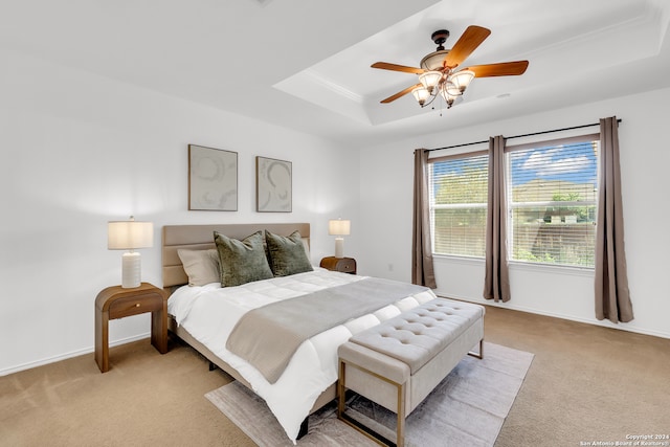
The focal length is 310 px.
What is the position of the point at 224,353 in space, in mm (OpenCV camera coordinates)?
(-794, 933, 2203)

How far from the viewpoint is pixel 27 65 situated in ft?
8.09

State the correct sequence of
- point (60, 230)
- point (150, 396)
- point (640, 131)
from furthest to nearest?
point (640, 131), point (60, 230), point (150, 396)

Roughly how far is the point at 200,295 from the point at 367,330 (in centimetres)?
157

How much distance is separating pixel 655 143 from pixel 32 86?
5.81 m

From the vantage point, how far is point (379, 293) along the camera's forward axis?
275 cm

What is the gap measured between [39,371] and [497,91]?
4871mm

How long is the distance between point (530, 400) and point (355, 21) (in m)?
2.79

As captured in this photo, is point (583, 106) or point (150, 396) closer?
point (150, 396)

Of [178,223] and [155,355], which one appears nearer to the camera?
[155,355]

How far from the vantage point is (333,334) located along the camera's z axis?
1.94 m

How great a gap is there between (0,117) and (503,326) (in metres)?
5.02

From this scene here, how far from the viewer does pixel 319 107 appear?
11.7 feet

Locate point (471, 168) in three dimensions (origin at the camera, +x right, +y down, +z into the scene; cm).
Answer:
(200, -81, 448)

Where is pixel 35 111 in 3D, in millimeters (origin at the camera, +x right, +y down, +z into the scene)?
(-2449, -915, 2504)

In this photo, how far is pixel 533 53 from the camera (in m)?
2.93

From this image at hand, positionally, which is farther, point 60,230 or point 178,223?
point 178,223

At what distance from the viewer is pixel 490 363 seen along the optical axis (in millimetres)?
2572

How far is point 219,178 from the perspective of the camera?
359 centimetres

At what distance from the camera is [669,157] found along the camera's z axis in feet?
10.2

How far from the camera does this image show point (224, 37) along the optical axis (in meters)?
2.22

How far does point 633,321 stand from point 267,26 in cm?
455

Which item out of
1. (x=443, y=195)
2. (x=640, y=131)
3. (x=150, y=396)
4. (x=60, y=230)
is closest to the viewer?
(x=150, y=396)
